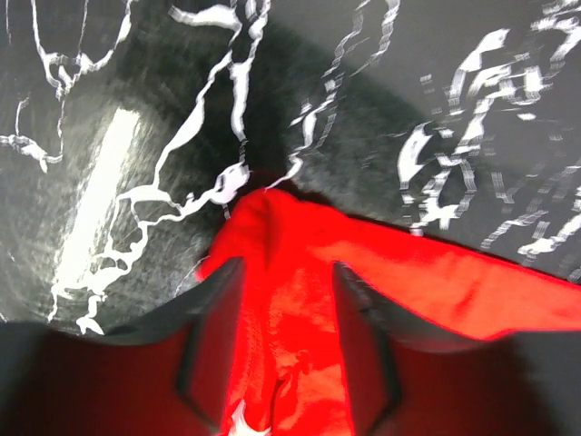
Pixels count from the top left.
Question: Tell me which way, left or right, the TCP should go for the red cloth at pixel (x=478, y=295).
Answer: Right, I think.

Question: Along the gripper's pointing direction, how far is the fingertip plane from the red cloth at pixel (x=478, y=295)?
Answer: 0.8 inches or so.

